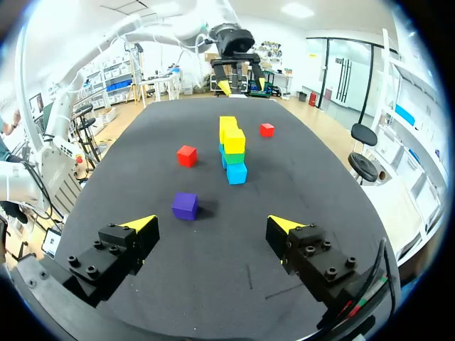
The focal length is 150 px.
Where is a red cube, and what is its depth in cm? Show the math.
Pixel: (187, 154)
Edges: (186, 145), (186, 166)
Apparent size = 166 - 145 = 21 px
Physical size: about 4.3 cm
Depth = focal length * physical size / apparent size = 150 * 4.3 / 21 = 30.7 cm
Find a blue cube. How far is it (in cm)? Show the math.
Pixel: (237, 170)
Edges: (226, 175), (246, 172)
Apparent size = sqrt((246 - 226)^2 + (175 - 172)^2) = 20 px
Physical size: about 3.5 cm
Depth = focal length * physical size / apparent size = 150 * 3.5 / 20 = 26.2 cm
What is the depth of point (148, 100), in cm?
338.6
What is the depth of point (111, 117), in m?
2.589
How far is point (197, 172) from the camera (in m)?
0.295
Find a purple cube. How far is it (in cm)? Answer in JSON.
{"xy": [185, 202], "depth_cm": 20.3}
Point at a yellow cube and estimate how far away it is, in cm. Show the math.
Pixel: (234, 136)
Edges: (234, 128), (234, 153)
Apparent size = 153 - 128 = 25 px
Physical size: about 4.1 cm
Depth = focal length * physical size / apparent size = 150 * 4.1 / 25 = 24.6 cm
